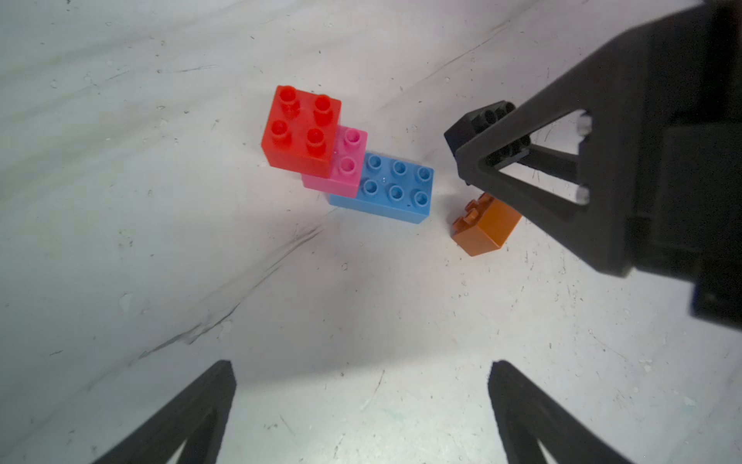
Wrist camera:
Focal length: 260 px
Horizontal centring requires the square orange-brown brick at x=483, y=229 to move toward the left.
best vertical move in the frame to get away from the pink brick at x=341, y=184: down
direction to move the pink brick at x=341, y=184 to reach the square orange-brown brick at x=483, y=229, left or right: right
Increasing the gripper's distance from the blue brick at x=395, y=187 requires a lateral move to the left.
